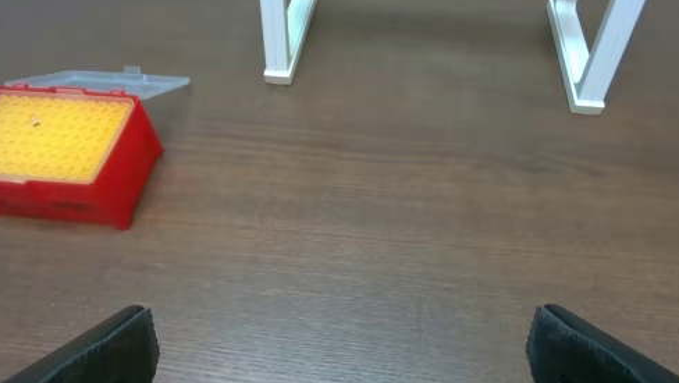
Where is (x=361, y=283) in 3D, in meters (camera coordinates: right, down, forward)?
(0.015, 0.064, 0.321)

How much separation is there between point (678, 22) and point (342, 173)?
411mm

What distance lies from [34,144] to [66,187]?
0.164 ft

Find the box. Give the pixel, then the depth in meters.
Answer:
(45,156), 0.314 meters

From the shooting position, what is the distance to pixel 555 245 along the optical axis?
0.334 metres

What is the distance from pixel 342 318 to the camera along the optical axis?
0.307m

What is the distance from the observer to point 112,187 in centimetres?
32.2

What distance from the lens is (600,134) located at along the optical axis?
39.3cm

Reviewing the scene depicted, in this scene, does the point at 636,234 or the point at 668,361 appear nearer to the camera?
the point at 668,361

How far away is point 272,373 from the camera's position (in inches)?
11.34

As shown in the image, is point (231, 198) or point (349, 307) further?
point (231, 198)

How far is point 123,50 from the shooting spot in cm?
46.9

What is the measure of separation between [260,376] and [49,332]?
14.6 centimetres

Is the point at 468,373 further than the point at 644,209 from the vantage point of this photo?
No

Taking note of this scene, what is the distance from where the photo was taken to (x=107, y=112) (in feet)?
1.113

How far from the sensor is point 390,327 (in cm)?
30.3

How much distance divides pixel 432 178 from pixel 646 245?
0.530 ft

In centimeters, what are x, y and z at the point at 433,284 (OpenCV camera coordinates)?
(6.5, 6.4, 31.9)
